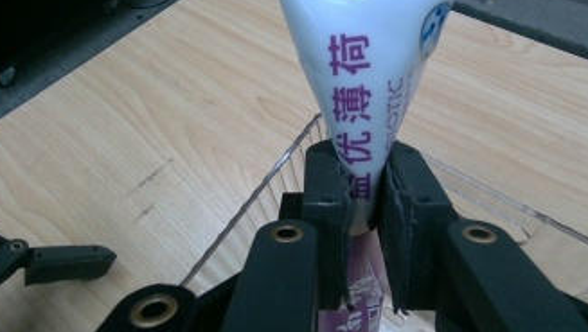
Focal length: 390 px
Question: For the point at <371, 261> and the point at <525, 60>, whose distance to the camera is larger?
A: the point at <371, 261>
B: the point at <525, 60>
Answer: B

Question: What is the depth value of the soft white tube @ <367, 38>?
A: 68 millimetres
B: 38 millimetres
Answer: A

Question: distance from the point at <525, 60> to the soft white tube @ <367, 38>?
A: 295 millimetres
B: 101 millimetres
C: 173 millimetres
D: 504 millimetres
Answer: A

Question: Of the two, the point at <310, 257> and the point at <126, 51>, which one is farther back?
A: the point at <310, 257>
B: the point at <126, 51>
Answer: B

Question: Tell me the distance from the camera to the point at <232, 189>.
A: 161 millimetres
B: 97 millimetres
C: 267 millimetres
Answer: C

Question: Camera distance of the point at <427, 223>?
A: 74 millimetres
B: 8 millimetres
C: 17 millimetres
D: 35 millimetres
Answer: A

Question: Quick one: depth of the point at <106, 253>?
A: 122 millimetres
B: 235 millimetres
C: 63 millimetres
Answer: B

